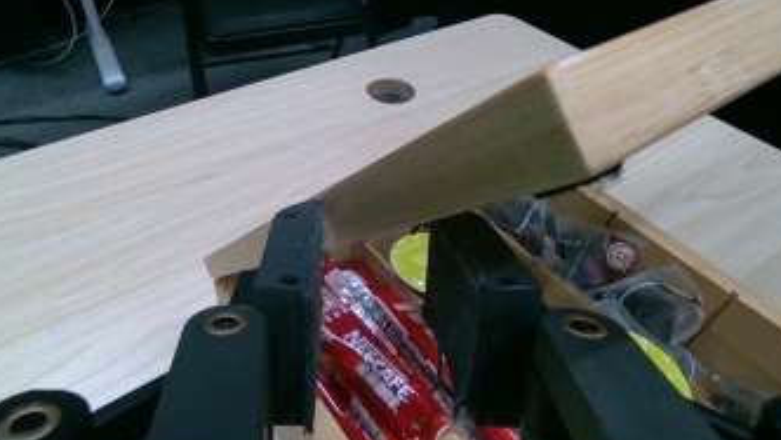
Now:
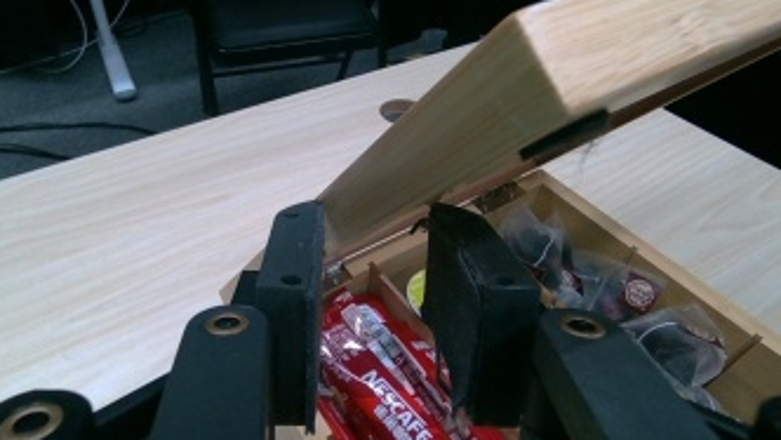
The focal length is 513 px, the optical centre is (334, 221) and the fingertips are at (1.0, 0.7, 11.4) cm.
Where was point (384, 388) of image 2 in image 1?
[366, 347]
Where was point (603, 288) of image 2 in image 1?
[584, 252]
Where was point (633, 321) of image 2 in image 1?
[616, 283]
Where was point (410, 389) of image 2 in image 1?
[393, 349]
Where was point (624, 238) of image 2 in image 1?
[606, 203]
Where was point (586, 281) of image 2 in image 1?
[569, 245]
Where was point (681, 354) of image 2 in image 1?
[660, 312]
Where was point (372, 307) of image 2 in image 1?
[356, 272]
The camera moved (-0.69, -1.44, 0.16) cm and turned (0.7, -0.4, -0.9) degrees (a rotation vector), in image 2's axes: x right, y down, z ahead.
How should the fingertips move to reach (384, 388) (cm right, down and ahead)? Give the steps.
Same point in image 1: (366, 347)
Lens distortion: small
Without the rotation = (366, 347) rotated by (-0.7, 0.4, 0.9) degrees = (368, 354)
Disparity in y = 354 − 388 = -34 px
Pixels from centre = 354 − 221 = 133 px
Depth = (focal length × move down − pixels from centre × move ahead) / disparity = (513 × (-1.44) − 133 × 0.16) / (-34) = (-738.72 − 21.28) / (-34) = -760 / (-34) = 22.4 cm
Right of the camera = (x − centre x) × depth / focal length = (384 − 334) × 22.4 / 513 = 2.2 cm
Down from the camera = (y − centre y) × depth / focal length = (388 − 221) × 22.4 / 513 = 7.3 cm
Offset = (right, down, depth) − fingertips = (2.2, 7.3, 22.4) − (1.0, 0.7, 11.4) = (1.2, 6.6, 11.0) cm
Between the fingers? no
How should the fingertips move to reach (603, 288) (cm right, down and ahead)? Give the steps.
Same point in image 1: (584, 252)
Lens distortion: small
Without the rotation = (584, 252) rotated by (-0.7, 0.4, 0.9) degrees = (588, 262)
Disparity in y = 262 − 288 = -26 px
Pixels from centre = 262 − 221 = 41 px
Depth = (focal length × move down − pixels from centre × move ahead) / disparity = (513 × (-1.44) − 41 × 0.16) / (-26) = (-738.72 − 6.56) / (-26) = -745.28 / (-26) = 28.7 cm
Right of the camera ≈ 15.2 cm
Down from the camera ≈ 3.8 cm
Offset = (right, down, depth) − fingertips = (15.2, 3.8, 28.7) − (1.0, 0.7, 11.4) = (14.2, 3.1, 17.3) cm
Between the fingers? no
